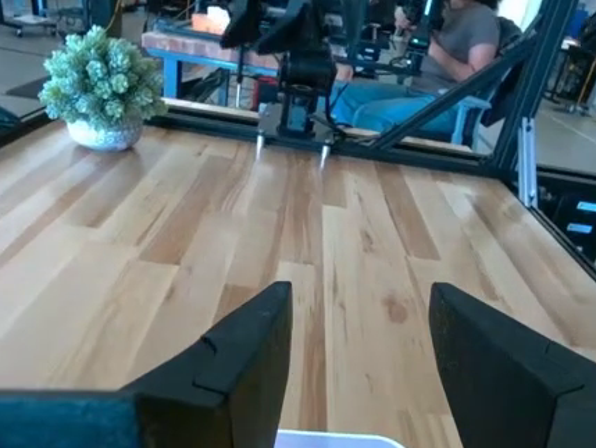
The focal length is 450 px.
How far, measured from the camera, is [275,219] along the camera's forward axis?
1.723 ft

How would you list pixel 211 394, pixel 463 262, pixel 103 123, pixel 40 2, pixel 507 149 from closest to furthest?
pixel 211 394 → pixel 463 262 → pixel 103 123 → pixel 507 149 → pixel 40 2

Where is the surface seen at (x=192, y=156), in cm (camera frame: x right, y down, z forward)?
(-15.1, -9.7, 66.1)

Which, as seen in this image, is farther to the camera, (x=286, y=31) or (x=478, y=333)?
(x=286, y=31)

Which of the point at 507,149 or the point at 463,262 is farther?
the point at 507,149

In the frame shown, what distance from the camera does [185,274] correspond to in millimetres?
410

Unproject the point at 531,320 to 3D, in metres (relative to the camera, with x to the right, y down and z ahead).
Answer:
(0.223, 0.092, 0.413)

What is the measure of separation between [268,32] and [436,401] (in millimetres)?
427

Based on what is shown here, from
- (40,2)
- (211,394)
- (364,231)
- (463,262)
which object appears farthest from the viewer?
(40,2)

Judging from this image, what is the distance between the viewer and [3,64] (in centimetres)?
448.1

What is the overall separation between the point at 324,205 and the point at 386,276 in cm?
16.0

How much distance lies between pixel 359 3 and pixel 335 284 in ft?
1.070

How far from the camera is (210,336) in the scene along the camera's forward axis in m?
0.077

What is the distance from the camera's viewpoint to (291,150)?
2.441 ft

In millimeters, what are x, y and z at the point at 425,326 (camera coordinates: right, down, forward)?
(112, 90, 387)

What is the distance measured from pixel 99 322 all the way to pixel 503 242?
1.517 ft

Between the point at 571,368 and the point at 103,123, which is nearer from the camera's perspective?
the point at 571,368

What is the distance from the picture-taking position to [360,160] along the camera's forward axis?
2.466 ft

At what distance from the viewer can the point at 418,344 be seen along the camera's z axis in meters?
0.366

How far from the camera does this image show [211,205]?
0.535m

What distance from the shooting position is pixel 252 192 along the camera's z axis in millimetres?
582

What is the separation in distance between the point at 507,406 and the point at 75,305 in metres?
0.355

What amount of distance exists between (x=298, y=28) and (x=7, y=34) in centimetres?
638.3
